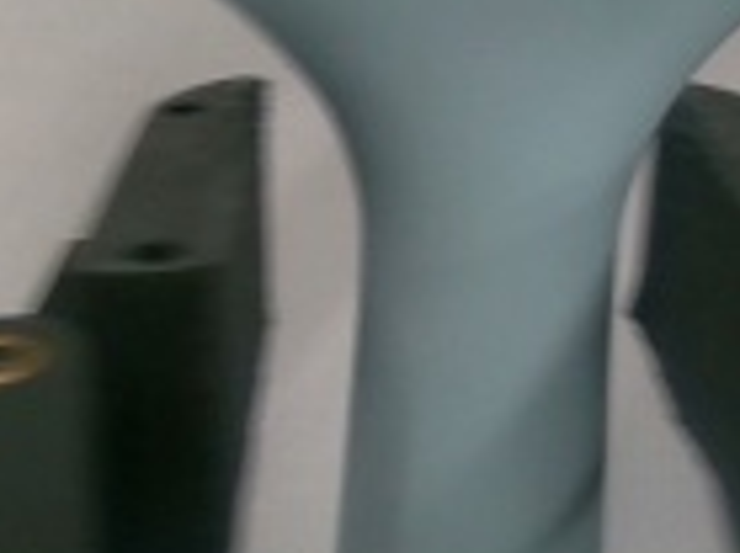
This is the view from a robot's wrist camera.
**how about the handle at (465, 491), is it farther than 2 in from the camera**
Yes

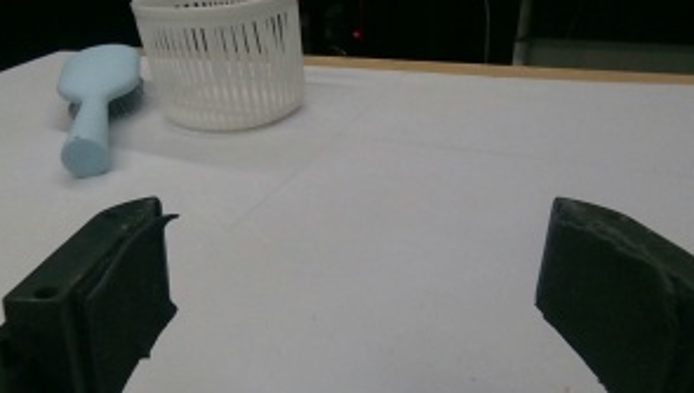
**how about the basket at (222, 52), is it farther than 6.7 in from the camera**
Yes

